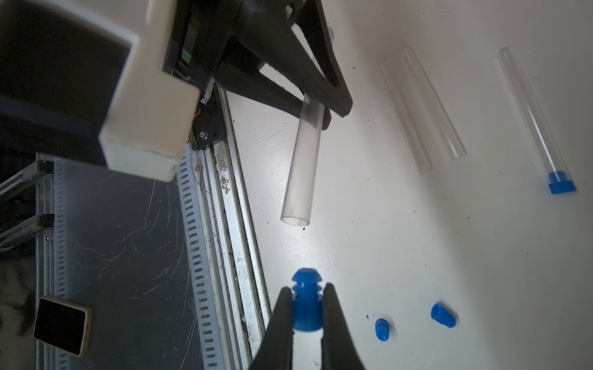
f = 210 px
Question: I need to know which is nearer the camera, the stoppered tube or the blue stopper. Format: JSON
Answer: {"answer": "blue stopper"}

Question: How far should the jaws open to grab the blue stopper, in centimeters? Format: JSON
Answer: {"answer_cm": 1.2}

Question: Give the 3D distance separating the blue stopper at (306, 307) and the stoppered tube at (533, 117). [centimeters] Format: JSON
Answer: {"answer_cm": 30.9}

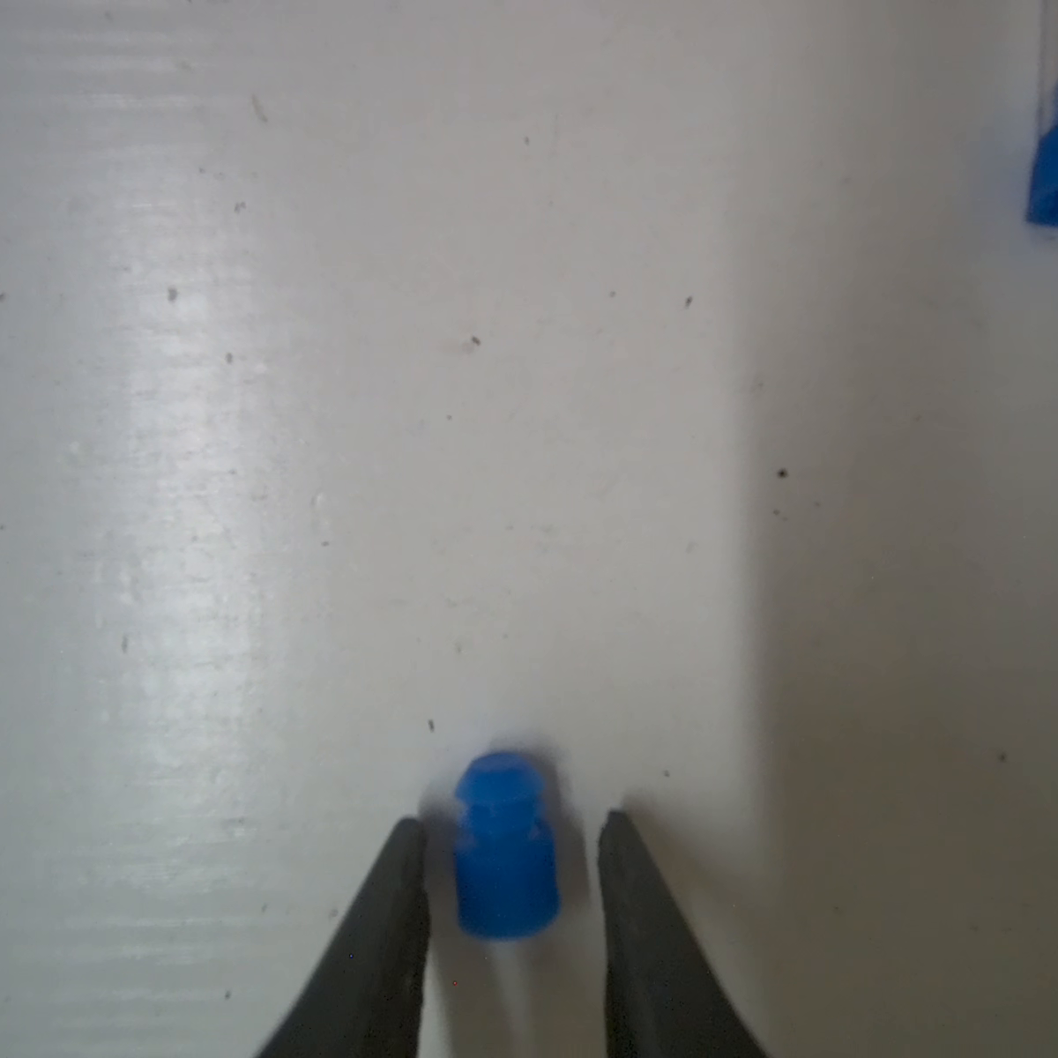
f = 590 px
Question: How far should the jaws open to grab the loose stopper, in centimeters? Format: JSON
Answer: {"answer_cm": 1.5}

